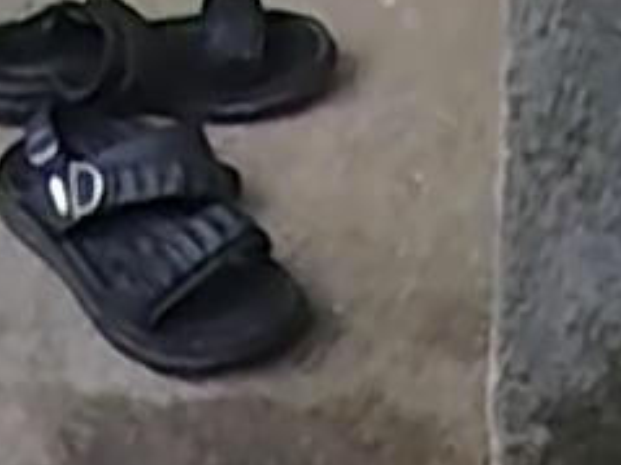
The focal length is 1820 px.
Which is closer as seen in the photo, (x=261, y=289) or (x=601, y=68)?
(x=601, y=68)

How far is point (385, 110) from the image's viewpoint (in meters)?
1.066

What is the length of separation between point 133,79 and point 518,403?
0.396 meters

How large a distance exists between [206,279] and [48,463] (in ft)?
0.412

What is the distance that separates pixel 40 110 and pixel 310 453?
0.871 feet

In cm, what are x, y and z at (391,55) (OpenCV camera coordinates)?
(4.8, -10.5, 108.7)

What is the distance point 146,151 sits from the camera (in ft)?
3.293

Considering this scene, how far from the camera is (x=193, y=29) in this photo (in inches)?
42.98

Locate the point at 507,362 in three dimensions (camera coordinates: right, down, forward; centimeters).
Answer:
(7.8, 5.1, 72.2)

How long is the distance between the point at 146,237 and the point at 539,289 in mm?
324

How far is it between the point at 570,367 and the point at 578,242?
6.1 centimetres

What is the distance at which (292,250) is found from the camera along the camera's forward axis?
989mm

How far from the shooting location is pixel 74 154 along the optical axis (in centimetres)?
100.4

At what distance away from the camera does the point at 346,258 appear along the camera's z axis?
987mm

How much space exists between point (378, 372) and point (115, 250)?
0.157 meters

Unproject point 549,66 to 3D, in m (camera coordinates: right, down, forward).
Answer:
(0.084, -0.058, 0.645)

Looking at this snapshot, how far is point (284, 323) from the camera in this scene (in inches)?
37.49

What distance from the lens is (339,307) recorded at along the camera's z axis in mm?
967

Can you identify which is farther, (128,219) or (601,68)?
(128,219)

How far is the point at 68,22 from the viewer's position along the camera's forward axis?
1.061 meters
